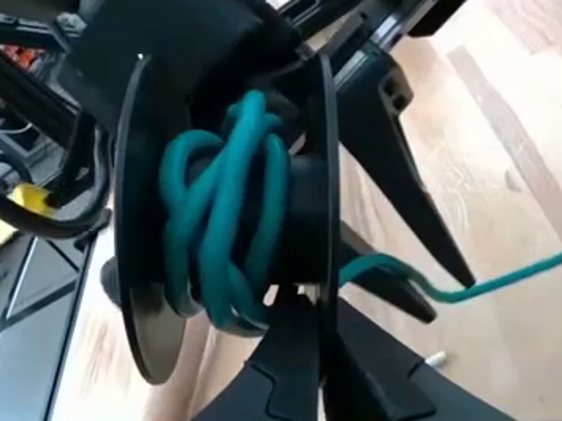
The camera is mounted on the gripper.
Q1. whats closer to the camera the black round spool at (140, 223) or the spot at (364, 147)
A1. Pretty sure it's the black round spool at (140, 223).

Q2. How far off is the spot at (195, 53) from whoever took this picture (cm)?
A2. 14.7cm.

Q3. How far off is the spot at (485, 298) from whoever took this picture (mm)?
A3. Maybe 263mm.

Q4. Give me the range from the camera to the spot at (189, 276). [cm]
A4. I'd say 11.2cm.

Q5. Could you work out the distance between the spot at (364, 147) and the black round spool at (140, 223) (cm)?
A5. Roughly 9.1cm.

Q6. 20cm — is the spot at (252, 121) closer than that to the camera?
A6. yes

